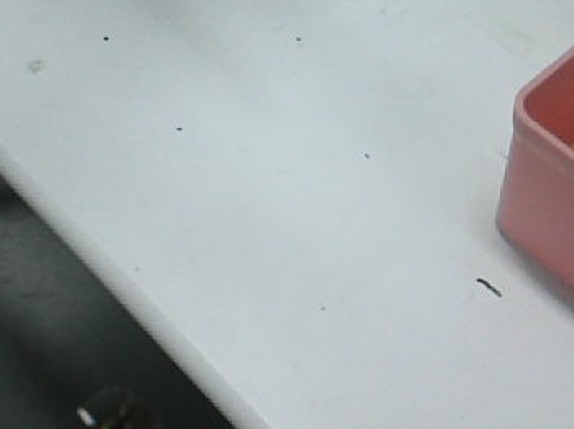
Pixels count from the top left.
> The point at (347, 109) to the point at (446, 119), how far, in cm? Reply in plain English.
Best guess: 5.8 cm.
> depth of the point at (446, 245)
Answer in cm. Reply in plain English.
That's 42.5 cm.
> The point at (240, 120) is how far from the camera, in cm? Reply in plain English.
I'd say 46.8 cm.
> So how far away from us is the point at (96, 102) in this picture, in cm? Reply in plain English.
Estimated at 47.4 cm.
> How far is the point at (101, 237) from where the picture was taken, in cm? Reply in plain English.
Roughly 42.9 cm.
> Please tell me the depth of the point at (347, 109) as seen from the camera. Answer in cm. Reply in plain English.
That's 47.2 cm.
> Estimate the camera's range to the point at (268, 135). Answer in cm. Reply in plain English.
Its depth is about 46.2 cm.
